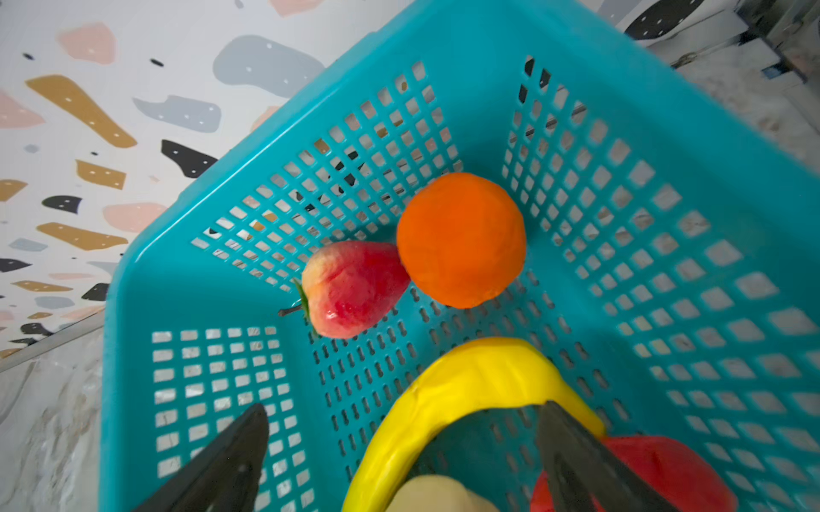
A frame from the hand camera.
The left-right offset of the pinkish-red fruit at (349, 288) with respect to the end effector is 0.030 m left.
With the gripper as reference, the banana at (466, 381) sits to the right.
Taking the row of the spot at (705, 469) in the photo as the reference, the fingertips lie above it.
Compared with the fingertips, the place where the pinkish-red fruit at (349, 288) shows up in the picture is higher.
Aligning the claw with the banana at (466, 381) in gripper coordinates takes 0.034 m right and 0.034 m down.
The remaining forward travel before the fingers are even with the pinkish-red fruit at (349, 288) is 0.083 m.
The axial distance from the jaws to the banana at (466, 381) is 0.042 m.
